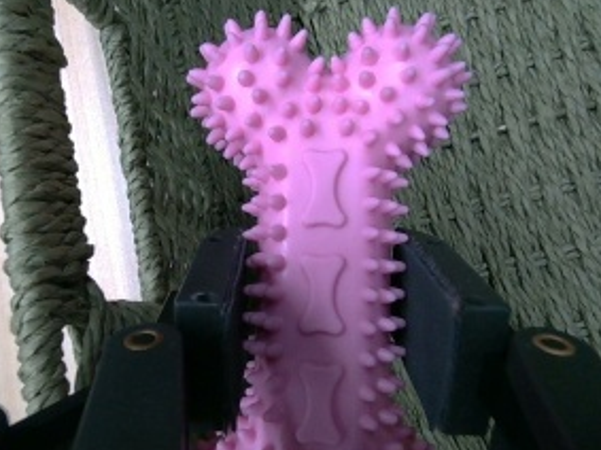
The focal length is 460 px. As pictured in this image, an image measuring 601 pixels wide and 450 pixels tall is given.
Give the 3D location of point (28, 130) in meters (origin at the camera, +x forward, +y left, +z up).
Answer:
(0.080, 0.049, 0.017)

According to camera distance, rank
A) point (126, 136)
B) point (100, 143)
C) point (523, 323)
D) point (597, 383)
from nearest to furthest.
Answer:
1. point (597, 383)
2. point (126, 136)
3. point (523, 323)
4. point (100, 143)

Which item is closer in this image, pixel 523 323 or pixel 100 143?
pixel 523 323

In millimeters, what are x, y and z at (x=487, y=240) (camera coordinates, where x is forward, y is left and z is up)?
(176, -69, -6)

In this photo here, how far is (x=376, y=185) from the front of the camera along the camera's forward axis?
0.249ft

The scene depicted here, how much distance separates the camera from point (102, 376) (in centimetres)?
5.7

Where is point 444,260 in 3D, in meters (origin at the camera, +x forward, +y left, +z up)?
(0.082, -0.025, -0.006)

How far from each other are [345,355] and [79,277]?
0.146 feet

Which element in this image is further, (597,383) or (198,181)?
(198,181)

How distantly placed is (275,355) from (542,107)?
155 millimetres

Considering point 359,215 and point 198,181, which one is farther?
point 198,181

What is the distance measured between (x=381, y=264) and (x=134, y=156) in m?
0.081

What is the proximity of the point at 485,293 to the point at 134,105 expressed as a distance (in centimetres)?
10.7

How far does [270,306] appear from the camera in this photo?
0.250ft

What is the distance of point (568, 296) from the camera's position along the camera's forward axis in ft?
0.556

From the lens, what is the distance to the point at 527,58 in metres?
0.182

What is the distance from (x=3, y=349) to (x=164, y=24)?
0.543 feet

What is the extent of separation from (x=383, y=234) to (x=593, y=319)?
131mm

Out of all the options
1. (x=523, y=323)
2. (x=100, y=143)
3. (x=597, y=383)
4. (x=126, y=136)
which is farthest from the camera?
(x=100, y=143)

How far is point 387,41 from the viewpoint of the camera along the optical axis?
0.076 metres

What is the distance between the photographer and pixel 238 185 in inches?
7.55

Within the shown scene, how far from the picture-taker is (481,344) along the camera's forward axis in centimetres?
6.9

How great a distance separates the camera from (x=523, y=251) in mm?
174
